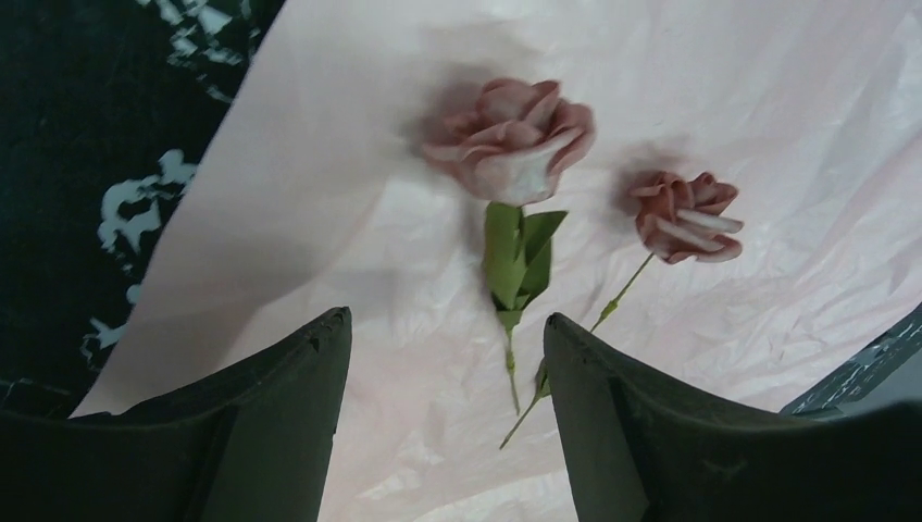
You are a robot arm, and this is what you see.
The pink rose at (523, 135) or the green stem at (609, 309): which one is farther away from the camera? The green stem.
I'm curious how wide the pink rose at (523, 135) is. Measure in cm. 4.1 centimeters.
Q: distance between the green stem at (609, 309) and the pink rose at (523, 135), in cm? 15.2 centimeters.
